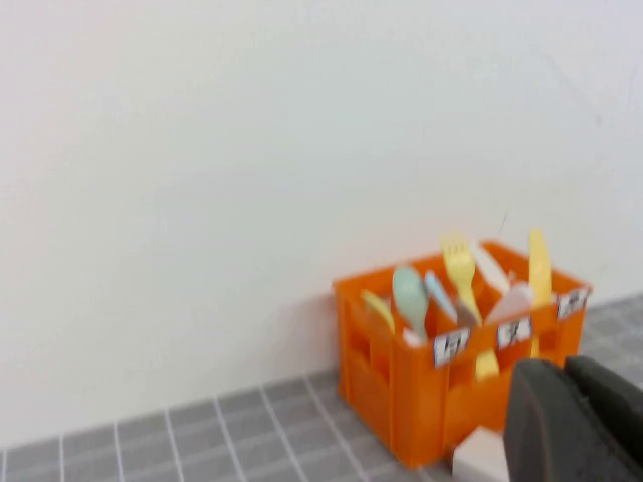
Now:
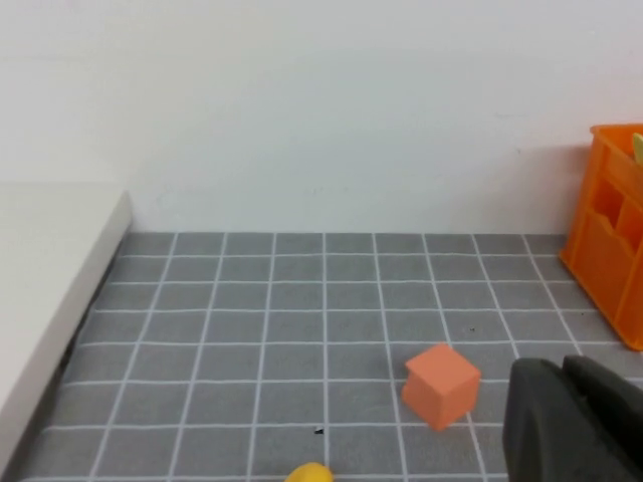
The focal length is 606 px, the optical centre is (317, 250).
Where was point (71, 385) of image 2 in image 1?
out of view
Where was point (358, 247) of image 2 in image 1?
[152, 427]
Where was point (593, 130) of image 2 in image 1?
[334, 285]
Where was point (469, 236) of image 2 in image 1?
[258, 387]
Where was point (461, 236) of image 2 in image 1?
[251, 389]
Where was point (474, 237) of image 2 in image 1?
[263, 387]
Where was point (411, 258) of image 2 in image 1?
[207, 425]
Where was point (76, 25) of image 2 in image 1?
out of view
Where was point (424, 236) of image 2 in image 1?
[216, 397]
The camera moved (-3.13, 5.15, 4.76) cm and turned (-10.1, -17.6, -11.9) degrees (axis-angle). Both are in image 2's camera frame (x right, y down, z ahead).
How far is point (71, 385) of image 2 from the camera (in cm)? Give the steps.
Same point in image 1: out of view, so can't triangulate
Estimated depth ≈ 45.3 cm
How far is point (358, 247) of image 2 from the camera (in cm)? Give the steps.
Same point in image 1: (152, 427)
Lens distortion: small
Without the rotation = (152, 427) rotated by (10.1, 17.6, 11.9) degrees = (324, 295)
Parallax in y = 295 - 247 = 48 px
Pixels from centre = 295 - 250 = 45 px
Depth = (focal length · move down - pixels from centre · move ahead) / parallax = (606 · 5.15 - 45 · 4.76) / 48 = (3120.9 - 214.2) / 48 = 2906.7 / 48 = 60.6 cm
